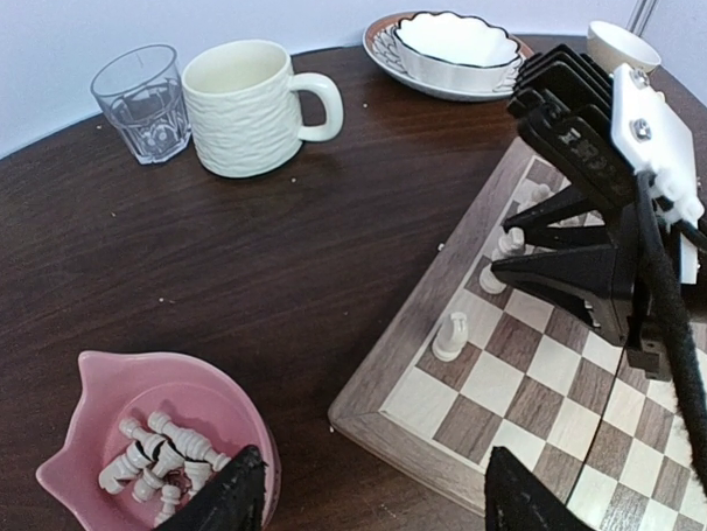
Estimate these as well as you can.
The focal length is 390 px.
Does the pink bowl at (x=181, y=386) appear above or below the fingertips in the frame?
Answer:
Above
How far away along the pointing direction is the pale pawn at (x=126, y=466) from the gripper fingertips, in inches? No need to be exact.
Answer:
2 in
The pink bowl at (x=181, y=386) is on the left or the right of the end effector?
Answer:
Left
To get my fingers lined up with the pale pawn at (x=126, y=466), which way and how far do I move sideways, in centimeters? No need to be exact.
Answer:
14 cm left
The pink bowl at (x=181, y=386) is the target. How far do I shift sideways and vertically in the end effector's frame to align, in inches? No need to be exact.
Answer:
5 in left, 3 in down
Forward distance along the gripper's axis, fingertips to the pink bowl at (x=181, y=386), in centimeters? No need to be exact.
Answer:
10 cm
